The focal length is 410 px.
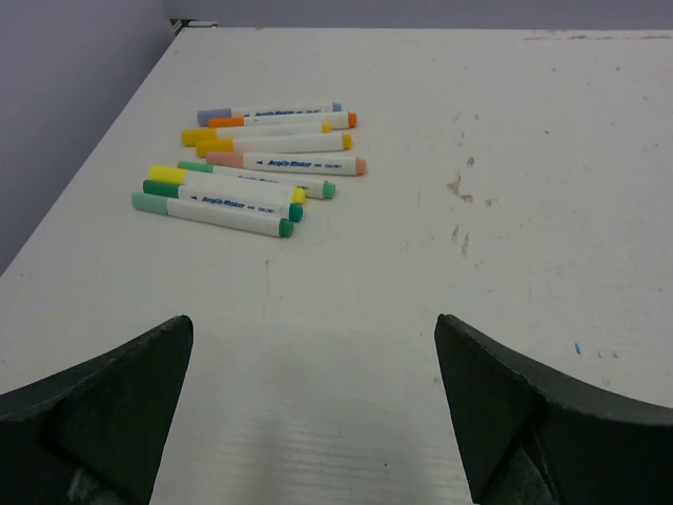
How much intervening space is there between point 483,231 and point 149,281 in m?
0.22

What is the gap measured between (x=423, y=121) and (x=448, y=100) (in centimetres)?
3.6

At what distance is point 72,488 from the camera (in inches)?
3.03

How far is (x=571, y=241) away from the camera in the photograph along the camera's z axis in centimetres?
25.6

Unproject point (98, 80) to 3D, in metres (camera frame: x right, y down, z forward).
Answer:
(-0.235, -0.168, 0.389)

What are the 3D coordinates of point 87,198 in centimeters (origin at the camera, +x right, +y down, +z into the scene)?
(-19.4, -4.4, 30.9)

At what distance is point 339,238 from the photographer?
271 millimetres

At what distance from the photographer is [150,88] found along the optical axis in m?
0.39

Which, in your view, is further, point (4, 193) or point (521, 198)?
point (4, 193)

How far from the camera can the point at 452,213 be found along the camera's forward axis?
276 millimetres

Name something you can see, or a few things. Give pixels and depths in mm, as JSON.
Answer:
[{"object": "mint green cap", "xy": [156, 201], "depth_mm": 291}, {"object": "blue-grey cap", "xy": [216, 115], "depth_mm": 346}, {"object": "yellow cap", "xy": [166, 174], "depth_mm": 304}]

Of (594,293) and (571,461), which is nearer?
(571,461)

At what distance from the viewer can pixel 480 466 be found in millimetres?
106

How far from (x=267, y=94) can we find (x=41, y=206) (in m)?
0.21

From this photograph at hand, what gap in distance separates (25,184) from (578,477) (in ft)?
1.30

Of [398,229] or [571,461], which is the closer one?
[571,461]

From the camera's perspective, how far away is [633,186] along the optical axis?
0.28 m

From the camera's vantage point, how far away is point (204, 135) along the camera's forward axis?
33.1cm
